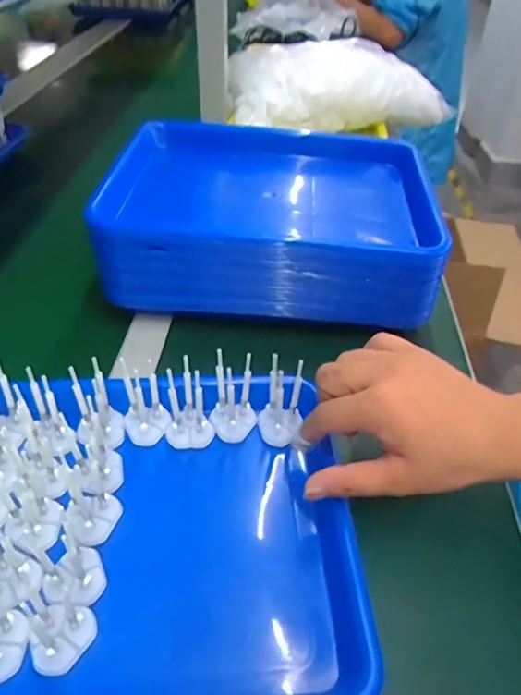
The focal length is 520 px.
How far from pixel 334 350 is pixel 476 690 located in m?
0.315

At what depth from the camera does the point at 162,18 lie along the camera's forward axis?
4.981ft

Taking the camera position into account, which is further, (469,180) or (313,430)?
(469,180)

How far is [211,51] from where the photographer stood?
28.28 inches

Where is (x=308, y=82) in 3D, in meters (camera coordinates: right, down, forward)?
(0.073, -0.403, 0.791)

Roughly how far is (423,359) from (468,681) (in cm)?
20.2

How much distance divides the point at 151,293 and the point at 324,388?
210 mm

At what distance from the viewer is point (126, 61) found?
5.287 feet

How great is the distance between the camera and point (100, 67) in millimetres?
1635

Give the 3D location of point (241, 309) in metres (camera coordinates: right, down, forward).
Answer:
(-0.019, -0.038, 0.510)

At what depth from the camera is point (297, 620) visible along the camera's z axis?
32.9 cm

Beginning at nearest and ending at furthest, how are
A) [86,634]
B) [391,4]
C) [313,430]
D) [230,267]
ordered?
[86,634], [313,430], [230,267], [391,4]

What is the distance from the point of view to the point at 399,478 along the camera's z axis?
13.06 inches

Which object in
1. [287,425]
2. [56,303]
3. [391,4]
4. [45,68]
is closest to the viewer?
[287,425]

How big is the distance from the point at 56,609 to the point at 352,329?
34.5 centimetres

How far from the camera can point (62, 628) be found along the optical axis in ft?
0.999

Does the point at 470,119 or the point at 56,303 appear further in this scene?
the point at 470,119

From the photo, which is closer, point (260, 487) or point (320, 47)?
point (260, 487)

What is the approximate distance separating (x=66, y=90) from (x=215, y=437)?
1664mm

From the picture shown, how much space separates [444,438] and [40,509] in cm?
27.5

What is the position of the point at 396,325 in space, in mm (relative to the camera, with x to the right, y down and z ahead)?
(133, -21, 505)

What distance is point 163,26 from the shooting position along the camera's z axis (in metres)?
1.531

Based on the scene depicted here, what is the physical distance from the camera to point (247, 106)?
2.571ft
